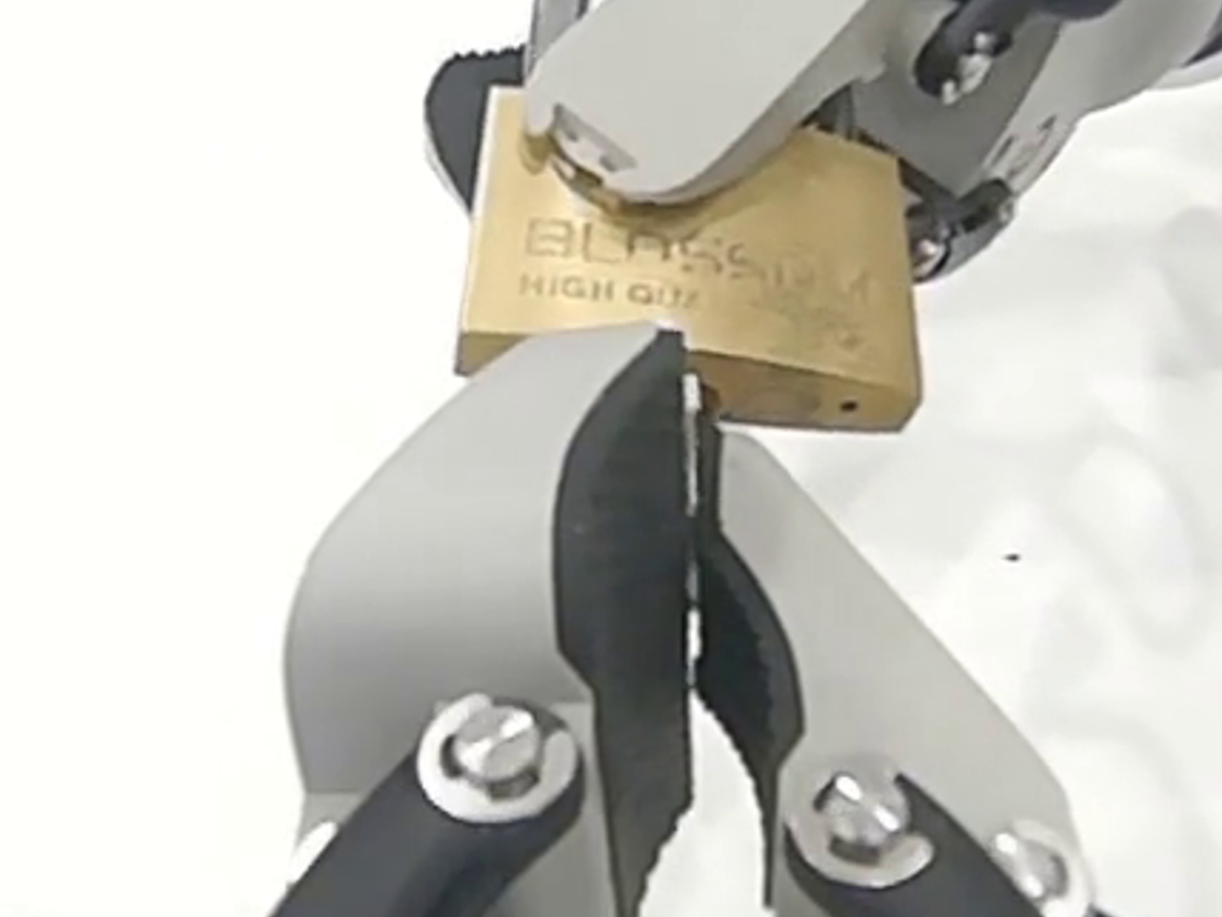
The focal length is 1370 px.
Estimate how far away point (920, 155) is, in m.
0.174
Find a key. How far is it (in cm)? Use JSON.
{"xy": [698, 404], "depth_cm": 13.2}
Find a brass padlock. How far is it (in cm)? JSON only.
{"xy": [686, 281], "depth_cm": 13.0}
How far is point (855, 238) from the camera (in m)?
0.138
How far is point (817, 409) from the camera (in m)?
0.133
